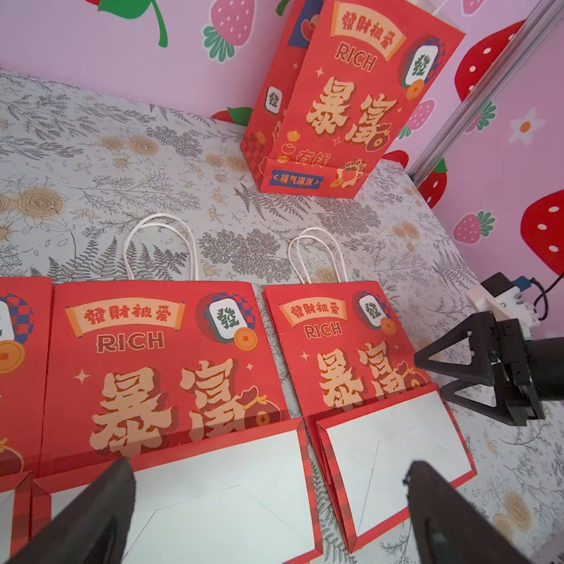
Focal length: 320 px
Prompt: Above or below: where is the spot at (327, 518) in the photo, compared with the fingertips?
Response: In the photo, the spot at (327, 518) is below the fingertips.

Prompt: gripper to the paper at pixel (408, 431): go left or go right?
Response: Right!

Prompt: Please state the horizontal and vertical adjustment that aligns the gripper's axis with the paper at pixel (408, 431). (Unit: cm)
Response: Move 15.0 centimetres right and 21.3 centimetres down.

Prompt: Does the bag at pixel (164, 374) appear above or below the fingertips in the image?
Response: In the image, the bag at pixel (164, 374) is above the fingertips.

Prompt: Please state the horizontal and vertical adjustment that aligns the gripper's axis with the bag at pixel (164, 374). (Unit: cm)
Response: Move 10.9 centimetres left and 11.1 centimetres down.

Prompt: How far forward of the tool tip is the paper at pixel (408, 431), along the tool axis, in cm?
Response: Around 19.7 centimetres forward.

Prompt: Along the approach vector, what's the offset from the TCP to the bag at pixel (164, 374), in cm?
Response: About 17.1 centimetres, forward only.

